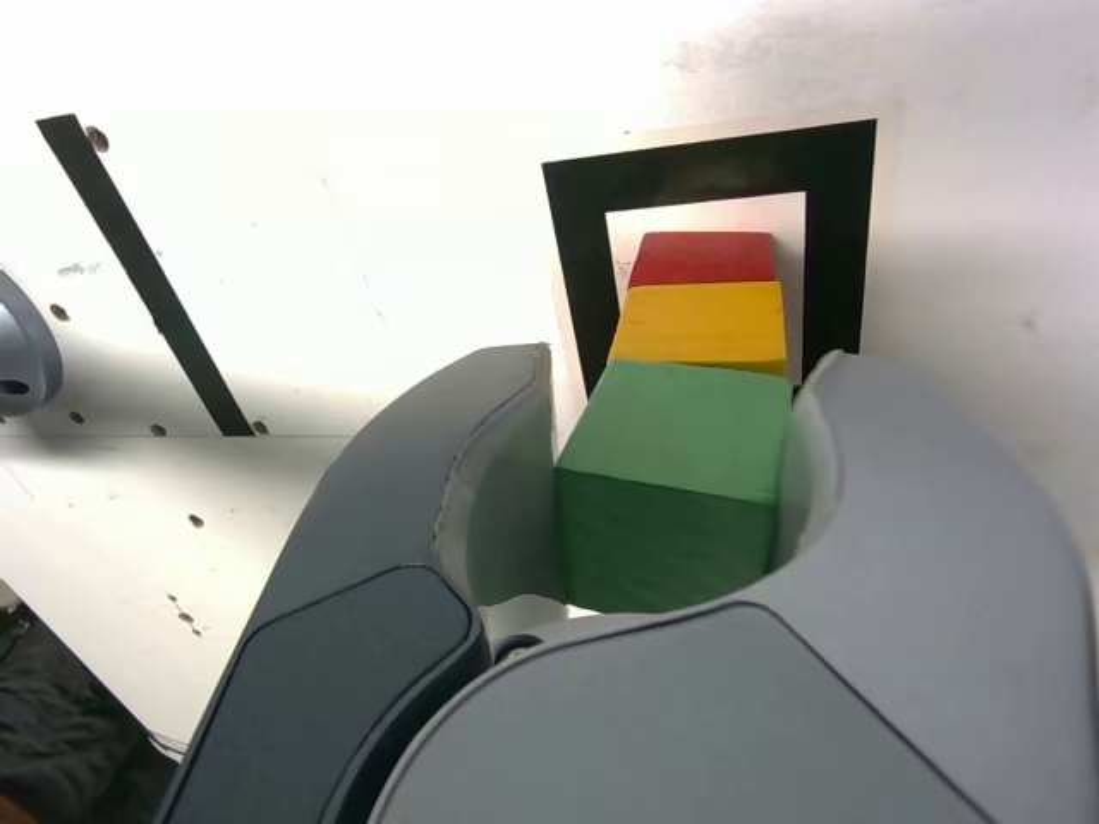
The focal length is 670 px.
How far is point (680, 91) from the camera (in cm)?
19.2
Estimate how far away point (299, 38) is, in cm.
20.8
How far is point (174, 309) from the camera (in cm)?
28.9
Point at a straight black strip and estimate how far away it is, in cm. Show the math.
Pixel: (146, 277)
Edges: (54, 117), (238, 435)
Size in pixels = √((238 - 54)² + (435 - 117)²) = 367 px
Actual size ≈ 14.9 cm
Depth = focal length × actual size / size in pixels = 670 × 14.9 / 367 = 27.2 cm
